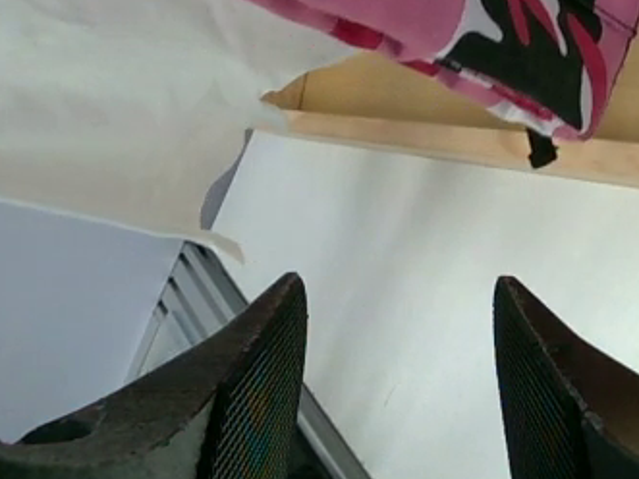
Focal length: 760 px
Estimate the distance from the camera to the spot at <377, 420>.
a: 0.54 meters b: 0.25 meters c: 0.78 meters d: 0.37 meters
a
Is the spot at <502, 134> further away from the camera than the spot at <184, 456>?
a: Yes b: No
a
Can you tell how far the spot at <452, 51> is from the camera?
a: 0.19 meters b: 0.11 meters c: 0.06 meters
a
